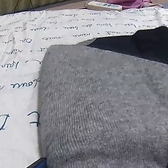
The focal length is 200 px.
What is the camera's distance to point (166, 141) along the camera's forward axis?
0.12 meters

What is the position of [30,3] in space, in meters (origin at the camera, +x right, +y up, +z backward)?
(-0.323, 0.485, -1.083)

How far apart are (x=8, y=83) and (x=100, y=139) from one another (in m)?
0.18

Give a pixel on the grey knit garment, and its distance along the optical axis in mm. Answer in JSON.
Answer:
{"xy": [112, 117], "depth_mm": 135}

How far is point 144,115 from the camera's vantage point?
0.449 ft

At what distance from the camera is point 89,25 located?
48.5cm

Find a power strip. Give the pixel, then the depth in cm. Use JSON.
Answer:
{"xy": [104, 6], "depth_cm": 92.5}

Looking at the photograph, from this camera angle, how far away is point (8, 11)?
0.99 metres

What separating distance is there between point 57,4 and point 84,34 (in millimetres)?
904

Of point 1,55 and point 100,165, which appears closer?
point 100,165

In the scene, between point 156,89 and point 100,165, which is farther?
point 156,89

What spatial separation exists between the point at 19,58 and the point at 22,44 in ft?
0.24

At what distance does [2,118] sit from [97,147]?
12.4cm

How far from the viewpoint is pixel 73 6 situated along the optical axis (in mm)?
1068

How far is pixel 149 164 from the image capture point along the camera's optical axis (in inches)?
4.28

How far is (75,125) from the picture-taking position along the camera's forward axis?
13.1cm

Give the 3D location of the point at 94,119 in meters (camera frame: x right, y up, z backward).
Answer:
(0.007, -0.024, -0.134)

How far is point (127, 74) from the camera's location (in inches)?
7.44
